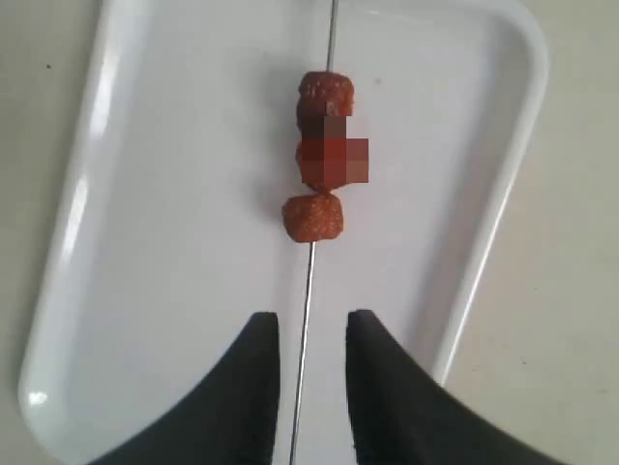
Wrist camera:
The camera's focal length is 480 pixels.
Work out how far point 275,379 is from the camera's viewpoint. In millimeters, please. Return JSON.
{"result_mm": 107}
In terms of distance to the camera, which is greater: point 607,45 or point 32,360? Return JSON.
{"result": "point 32,360"}
Does point 79,342 appear closer to the camera than point 333,216 in this picture? Return JSON.
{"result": false}
How far would I have to move to get from point 79,342 to point 333,216 in a straight line (millimeters)? Return JSON.
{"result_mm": 151}
Can you tell if point 319,275 is more than 500 mm away from the camera? Return JSON.
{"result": false}
What's the camera depth reading for point 135,417 (millimeters)? Return JSON.
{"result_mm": 241}
